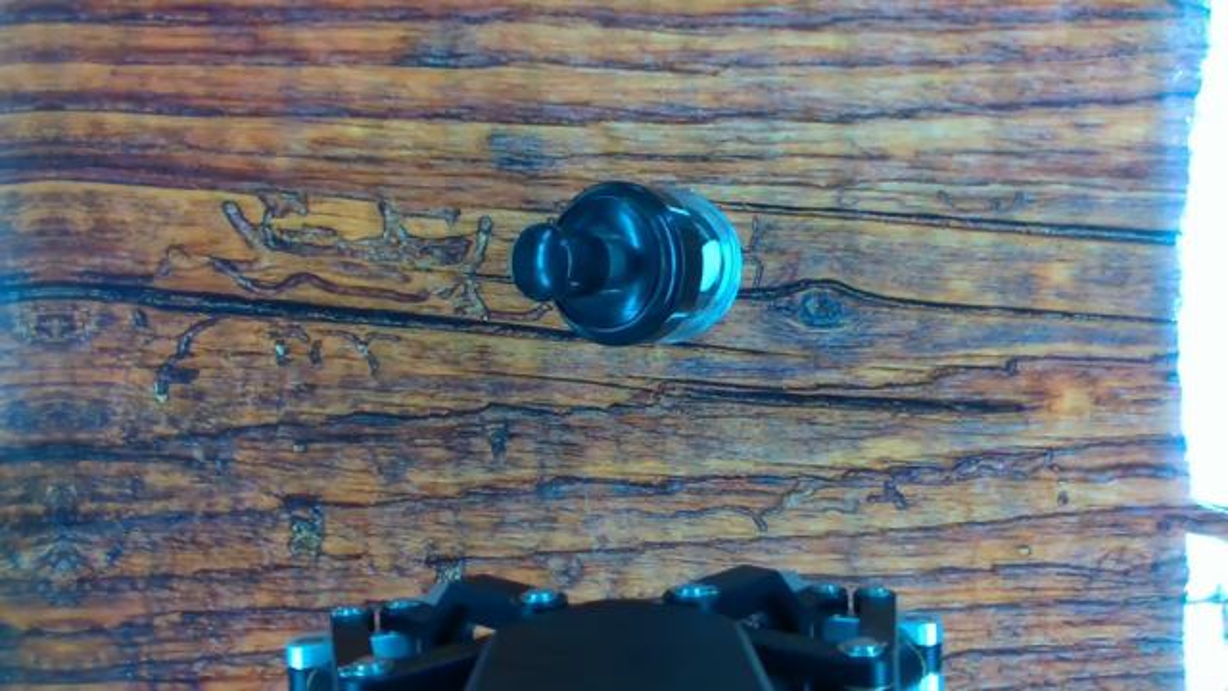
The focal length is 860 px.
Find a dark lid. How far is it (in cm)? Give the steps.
Pixel: (599, 260)
Endpoints: (511, 263), (684, 263)
Span in pixels = 684 - 511 = 173 px
True span ≈ 6.5 cm
Depth = focal length × true span / span in pixels = 860 × 6.5 / 173 = 32.3 cm
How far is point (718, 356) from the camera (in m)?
0.450
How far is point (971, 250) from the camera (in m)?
0.451
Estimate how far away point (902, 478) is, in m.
0.453
